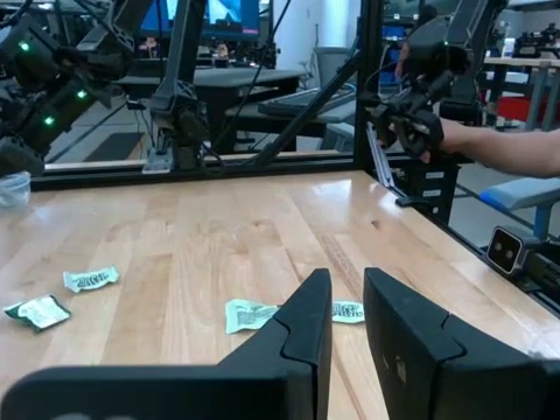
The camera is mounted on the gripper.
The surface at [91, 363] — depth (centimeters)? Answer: Around 32.1 centimeters.
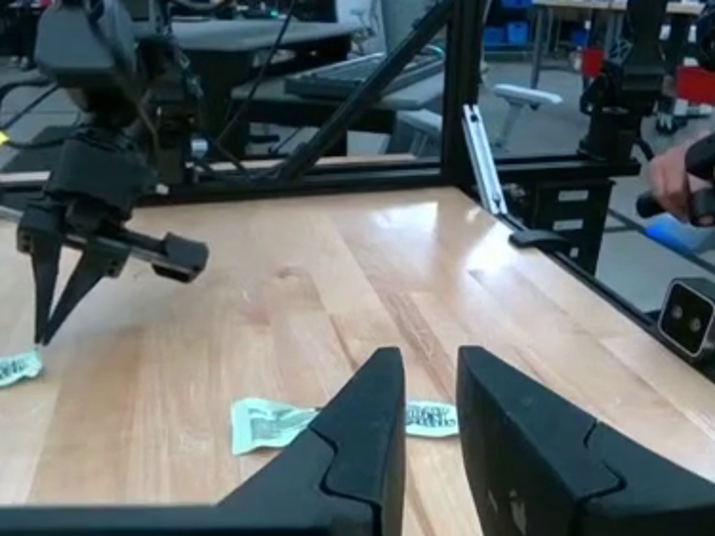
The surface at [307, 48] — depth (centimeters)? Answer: Around 131.7 centimeters.
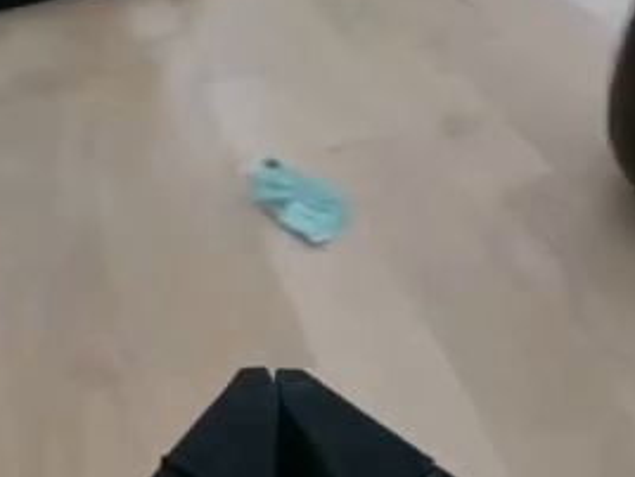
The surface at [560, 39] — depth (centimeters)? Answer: Around 48.6 centimeters.
